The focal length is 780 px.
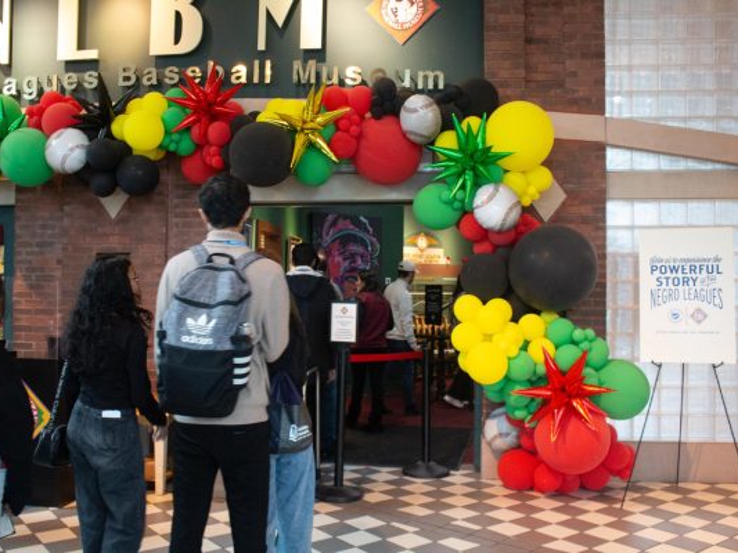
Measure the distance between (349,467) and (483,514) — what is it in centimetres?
143

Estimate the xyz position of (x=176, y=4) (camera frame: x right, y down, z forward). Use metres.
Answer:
(-1.55, -2.20, 6.24)

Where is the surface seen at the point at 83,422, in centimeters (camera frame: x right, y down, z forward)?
(-115, 59, 311)

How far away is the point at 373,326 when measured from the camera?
727cm

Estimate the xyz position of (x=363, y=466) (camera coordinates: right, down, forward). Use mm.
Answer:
(-43, 1472, 6008)

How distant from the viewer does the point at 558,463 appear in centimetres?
492

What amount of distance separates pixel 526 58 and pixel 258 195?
2.30 metres

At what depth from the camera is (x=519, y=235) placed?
17.7ft

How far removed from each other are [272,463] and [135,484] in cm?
65

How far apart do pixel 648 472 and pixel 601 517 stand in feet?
3.65

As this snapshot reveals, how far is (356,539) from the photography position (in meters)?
4.28

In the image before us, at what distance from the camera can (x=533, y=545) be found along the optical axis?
13.9ft

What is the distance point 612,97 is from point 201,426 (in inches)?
178

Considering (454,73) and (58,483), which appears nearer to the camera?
(58,483)

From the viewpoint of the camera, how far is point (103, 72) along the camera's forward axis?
6332mm

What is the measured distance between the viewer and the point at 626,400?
5038 millimetres

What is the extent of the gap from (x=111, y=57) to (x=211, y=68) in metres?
1.26

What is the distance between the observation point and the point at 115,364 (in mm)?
3049

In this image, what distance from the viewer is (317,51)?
20.1 feet

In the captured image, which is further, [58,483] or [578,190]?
[578,190]

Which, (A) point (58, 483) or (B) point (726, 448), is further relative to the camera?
(B) point (726, 448)
